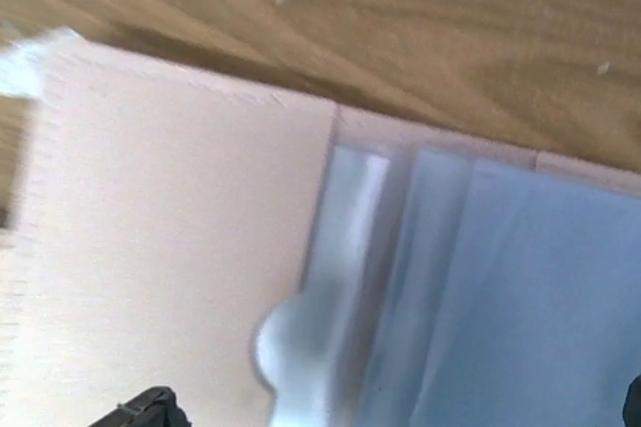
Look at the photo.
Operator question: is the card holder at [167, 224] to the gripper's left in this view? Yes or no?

yes

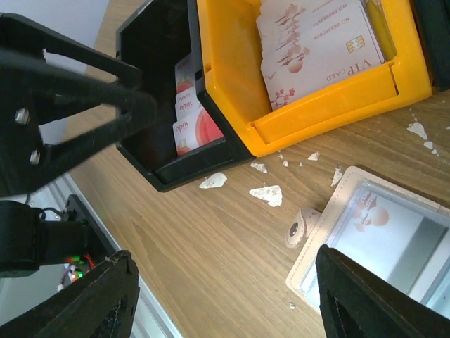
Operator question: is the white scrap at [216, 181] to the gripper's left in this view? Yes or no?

yes

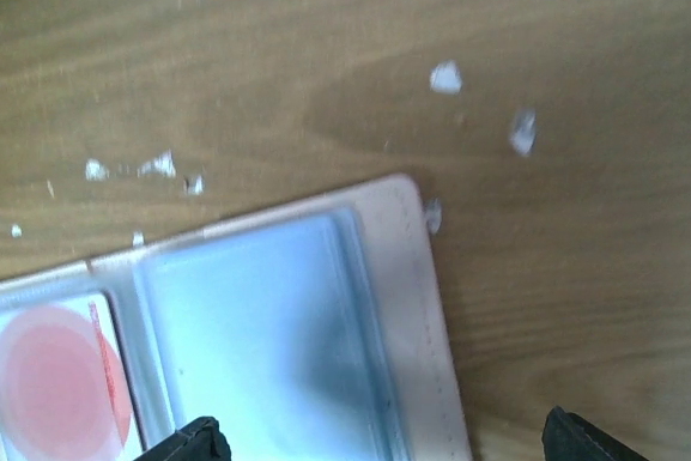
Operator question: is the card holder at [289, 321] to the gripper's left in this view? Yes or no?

yes

